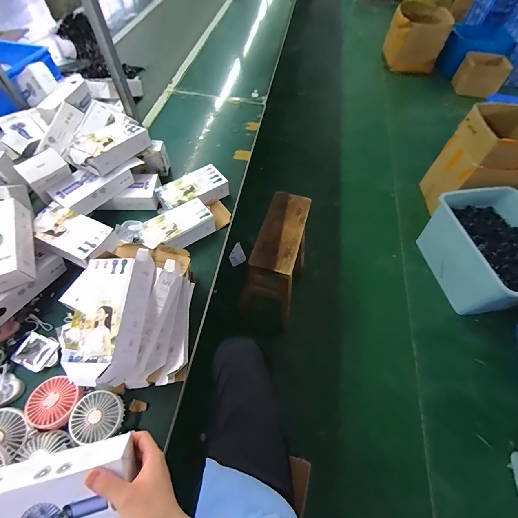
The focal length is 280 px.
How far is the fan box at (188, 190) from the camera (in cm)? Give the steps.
Edges: (161, 205), (225, 177)
Real size ≈ 21.4 cm
Size in pixels = √((225 - 161)² + (205 - 177)²) = 70 px
Distance = focal length · real size / size in pixels = 280 · 21.4 / 70 = 85.6 cm
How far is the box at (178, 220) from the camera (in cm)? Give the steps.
Edges: (142, 244), (211, 212)
Real size ≈ 21.2 cm
Size in pixels = √((211 - 142)² + (244 - 212)²) = 76 px
Distance = focal length · real size / size in pixels = 280 · 21.2 / 76 = 78.1 cm
